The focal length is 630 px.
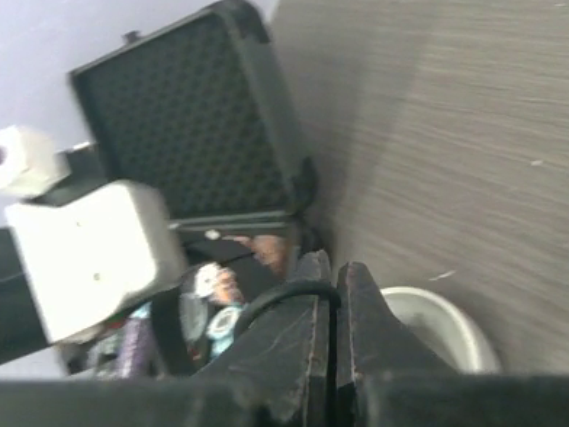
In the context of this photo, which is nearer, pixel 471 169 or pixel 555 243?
pixel 555 243

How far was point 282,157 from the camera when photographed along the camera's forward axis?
1.954 ft

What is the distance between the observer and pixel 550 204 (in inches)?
18.72

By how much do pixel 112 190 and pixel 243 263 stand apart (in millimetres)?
115

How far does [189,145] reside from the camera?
28.50 inches

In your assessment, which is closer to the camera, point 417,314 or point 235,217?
point 417,314

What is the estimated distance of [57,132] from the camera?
0.827 meters

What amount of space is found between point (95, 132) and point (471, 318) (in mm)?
537

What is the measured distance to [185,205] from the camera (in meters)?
0.770

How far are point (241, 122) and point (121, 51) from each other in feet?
0.566

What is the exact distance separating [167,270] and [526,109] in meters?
0.390

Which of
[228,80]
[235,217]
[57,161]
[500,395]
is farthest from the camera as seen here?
[235,217]

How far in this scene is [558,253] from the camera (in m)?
0.460

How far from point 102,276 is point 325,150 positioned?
0.488 m

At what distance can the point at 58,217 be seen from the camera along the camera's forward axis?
22.9 cm

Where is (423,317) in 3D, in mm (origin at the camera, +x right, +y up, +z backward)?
(111, -82, -492)

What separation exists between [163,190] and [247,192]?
159 millimetres

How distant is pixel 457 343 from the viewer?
0.461m

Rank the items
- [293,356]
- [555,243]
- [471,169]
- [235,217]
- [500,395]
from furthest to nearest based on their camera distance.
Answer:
[235,217]
[471,169]
[555,243]
[293,356]
[500,395]

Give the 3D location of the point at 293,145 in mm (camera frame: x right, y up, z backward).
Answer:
(10, 65, -605)

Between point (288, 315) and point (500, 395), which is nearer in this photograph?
point (500, 395)

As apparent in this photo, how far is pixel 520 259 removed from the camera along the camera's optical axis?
48.3cm

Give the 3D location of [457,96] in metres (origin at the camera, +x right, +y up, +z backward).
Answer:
(0.164, 0.110, -0.576)
